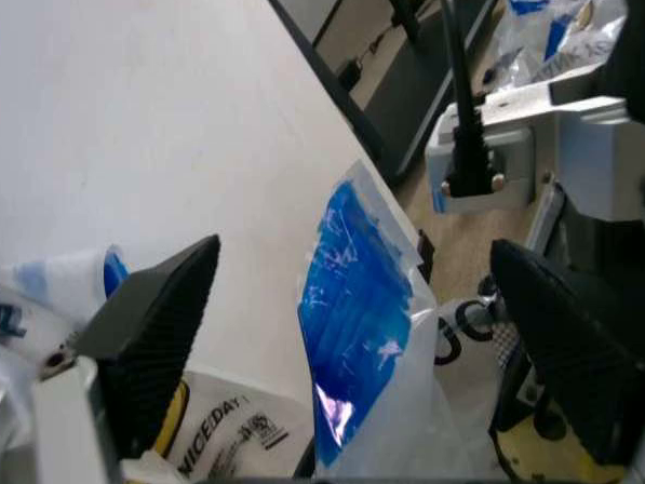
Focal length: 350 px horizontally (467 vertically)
Quick one: depth of the point at x=18, y=241? Tell me briefly. -> 13.0 inches or so.
Give the depth of the point at x=28, y=259 relative to the camera. Tell me briefly. -> 13.1 inches or so.
Estimate the real-world distance between the point at x=97, y=43 and the point at x=222, y=151. Tell me briefly. -> 6.5 inches or so.
Is the point at x=88, y=144 at a shallower depth than the point at x=297, y=68? -> Yes
How far apart are the point at x=59, y=216 and the point at x=18, y=241 in real space, point to point? Tell me briefly. -> That's roughly 1.5 inches.
how far away is the point at x=59, y=216 from the camera in this shot
Tell me briefly. -> Estimated at 13.9 inches.
